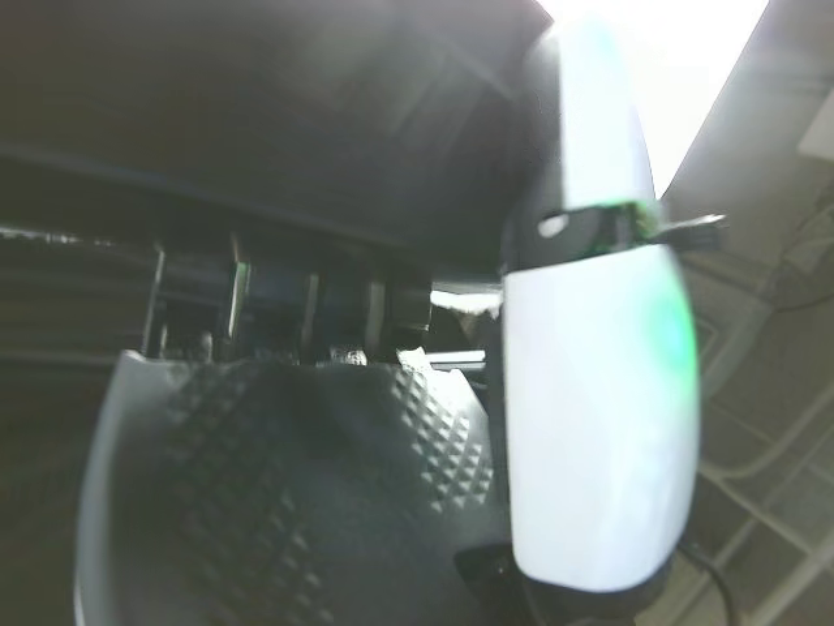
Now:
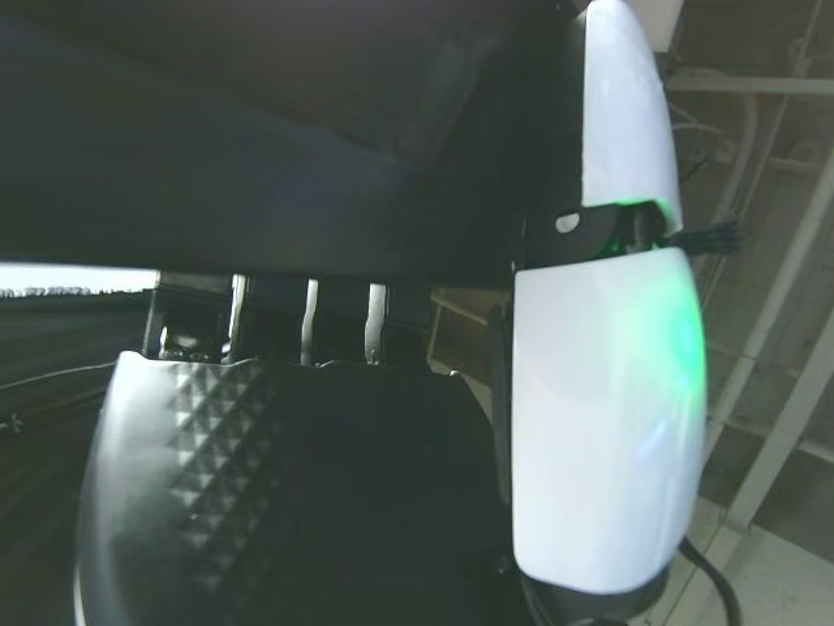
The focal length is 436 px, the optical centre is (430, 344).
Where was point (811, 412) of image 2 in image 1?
out of view
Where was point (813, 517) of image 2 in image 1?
out of view
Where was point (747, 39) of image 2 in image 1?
out of view
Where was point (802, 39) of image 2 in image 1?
out of view
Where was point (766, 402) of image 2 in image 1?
out of view
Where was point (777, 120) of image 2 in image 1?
out of view
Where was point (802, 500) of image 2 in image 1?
out of view
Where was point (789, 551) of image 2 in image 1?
out of view
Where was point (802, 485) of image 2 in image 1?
out of view
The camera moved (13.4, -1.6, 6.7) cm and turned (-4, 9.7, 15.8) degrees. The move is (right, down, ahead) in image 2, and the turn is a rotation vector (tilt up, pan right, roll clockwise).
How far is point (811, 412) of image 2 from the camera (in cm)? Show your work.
In image 1: out of view, so can't triangulate
Depth by eye ≈ 187.6 cm
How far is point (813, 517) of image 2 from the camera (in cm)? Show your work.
In image 1: out of view, so can't triangulate
Depth by eye ≈ 211.6 cm
